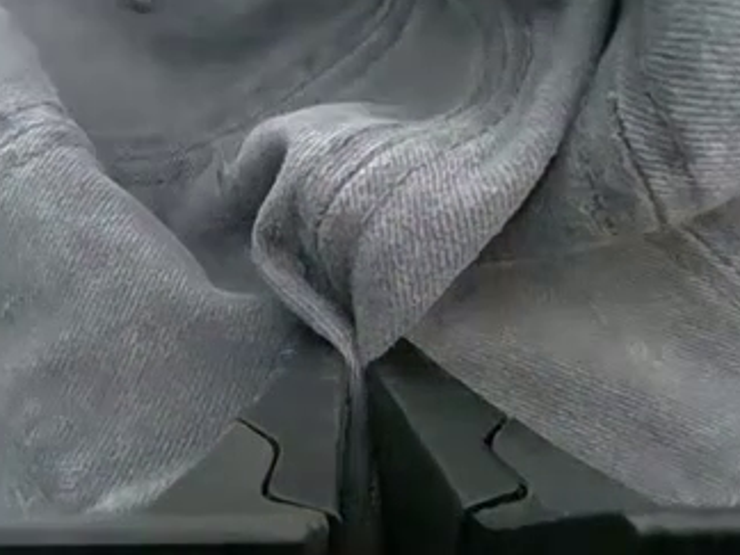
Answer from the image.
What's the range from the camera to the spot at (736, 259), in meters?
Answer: 0.108
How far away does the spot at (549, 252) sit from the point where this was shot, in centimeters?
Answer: 10.6
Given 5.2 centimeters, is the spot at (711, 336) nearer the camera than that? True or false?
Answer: False
